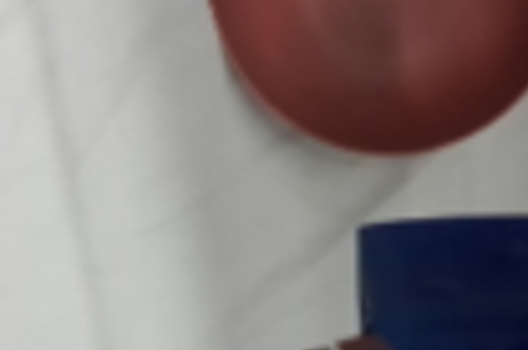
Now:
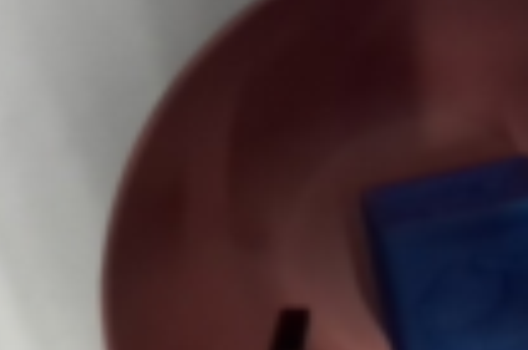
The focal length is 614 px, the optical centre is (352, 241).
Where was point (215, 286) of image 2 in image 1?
out of view
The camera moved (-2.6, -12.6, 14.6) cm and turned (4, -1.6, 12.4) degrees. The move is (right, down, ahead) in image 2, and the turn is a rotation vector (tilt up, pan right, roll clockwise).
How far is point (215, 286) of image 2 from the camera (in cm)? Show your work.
Same point in image 1: out of view, so can't triangulate
Depth ~ 18.2 cm
